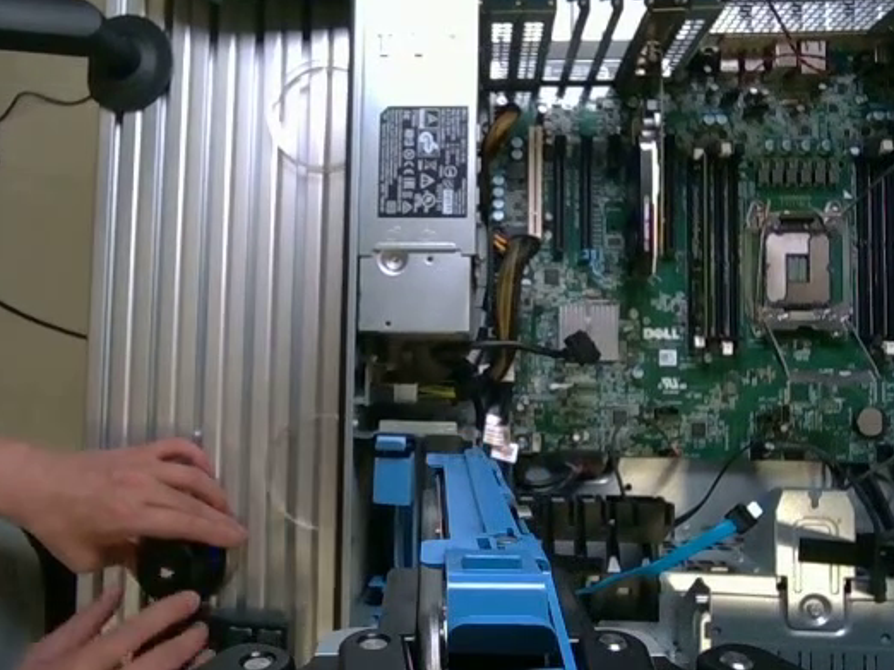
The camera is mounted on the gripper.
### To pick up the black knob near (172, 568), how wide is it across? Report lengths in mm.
36

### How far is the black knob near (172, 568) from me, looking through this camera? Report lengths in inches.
19.9

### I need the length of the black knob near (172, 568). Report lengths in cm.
6.6

